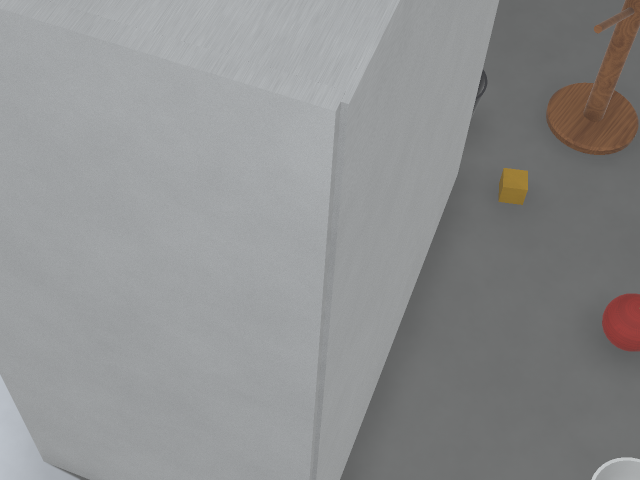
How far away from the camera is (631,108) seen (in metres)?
1.26

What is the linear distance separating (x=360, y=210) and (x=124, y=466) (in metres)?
0.46

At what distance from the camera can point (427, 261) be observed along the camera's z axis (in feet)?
3.72

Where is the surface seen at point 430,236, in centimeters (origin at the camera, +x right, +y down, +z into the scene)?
(12.3, -0.4, 110.6)

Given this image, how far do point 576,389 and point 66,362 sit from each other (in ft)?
1.82

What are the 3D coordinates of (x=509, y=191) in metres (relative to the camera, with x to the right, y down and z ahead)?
(0.223, -0.057, 1.168)

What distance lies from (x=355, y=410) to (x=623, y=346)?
326mm

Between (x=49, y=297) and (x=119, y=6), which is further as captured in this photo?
(x=49, y=297)

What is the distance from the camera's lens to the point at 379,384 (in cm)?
104.2

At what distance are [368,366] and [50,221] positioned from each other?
0.39 m

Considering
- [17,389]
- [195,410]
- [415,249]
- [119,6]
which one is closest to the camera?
[119,6]

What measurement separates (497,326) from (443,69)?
447 mm

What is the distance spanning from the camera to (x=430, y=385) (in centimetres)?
104.4

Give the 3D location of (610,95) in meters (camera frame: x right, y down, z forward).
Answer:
(0.355, -0.177, 1.211)

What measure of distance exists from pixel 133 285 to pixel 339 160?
8.32 inches

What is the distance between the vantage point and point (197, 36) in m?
0.44

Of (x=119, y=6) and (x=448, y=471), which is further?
(x=448, y=471)

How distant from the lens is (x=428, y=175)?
85.8 cm

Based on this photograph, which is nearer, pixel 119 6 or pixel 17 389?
pixel 119 6

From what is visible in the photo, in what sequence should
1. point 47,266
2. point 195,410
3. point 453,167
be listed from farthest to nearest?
point 453,167, point 195,410, point 47,266

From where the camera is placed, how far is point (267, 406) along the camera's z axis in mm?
679

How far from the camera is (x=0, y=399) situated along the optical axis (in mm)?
1017

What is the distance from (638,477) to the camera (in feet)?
2.97
